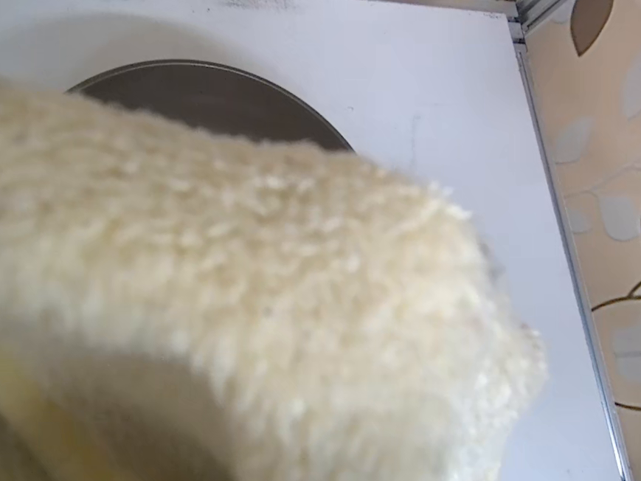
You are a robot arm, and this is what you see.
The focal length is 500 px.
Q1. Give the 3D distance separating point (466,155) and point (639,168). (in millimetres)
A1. About 228 mm.

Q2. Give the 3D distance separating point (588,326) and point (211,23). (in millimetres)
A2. About 560 mm.

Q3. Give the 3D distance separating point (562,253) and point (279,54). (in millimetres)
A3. About 414 mm.

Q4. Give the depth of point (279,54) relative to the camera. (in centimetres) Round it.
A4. About 52 cm.

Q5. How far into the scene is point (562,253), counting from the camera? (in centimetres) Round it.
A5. About 63 cm.

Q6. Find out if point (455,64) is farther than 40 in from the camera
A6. Nope.

